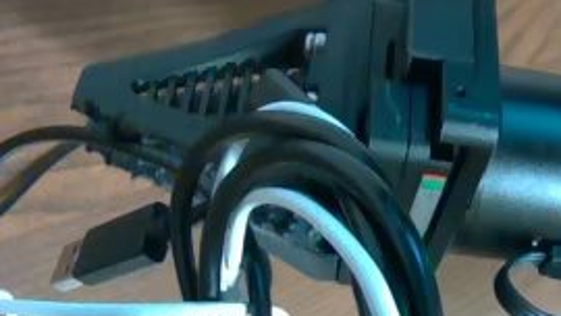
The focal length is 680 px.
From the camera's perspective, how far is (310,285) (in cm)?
40.1

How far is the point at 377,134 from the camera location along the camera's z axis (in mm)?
144

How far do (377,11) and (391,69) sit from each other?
0.024 meters

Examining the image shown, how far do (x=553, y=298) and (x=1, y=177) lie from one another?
40.8 cm

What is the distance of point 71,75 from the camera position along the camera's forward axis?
1.179ft

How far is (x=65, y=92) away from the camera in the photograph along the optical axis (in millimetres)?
356

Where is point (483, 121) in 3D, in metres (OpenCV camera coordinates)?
(0.042, -0.008, 0.138)

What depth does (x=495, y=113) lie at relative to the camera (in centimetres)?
13.8

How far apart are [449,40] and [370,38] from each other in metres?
0.032

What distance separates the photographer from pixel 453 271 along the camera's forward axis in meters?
0.467

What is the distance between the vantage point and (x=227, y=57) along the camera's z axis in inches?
7.49

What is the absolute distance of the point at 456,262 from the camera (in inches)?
18.51

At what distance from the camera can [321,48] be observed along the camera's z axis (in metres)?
0.183

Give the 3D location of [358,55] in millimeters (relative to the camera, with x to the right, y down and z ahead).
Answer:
(21, -26, 177)

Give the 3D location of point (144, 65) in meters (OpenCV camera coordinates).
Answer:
(-0.034, -0.024, 0.193)
